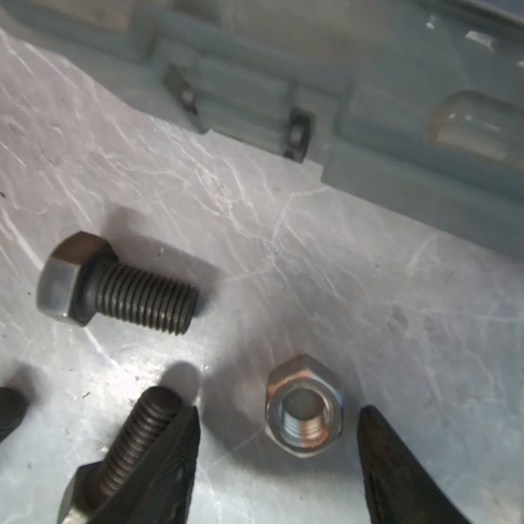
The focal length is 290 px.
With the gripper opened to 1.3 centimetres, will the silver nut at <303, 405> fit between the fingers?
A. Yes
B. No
B

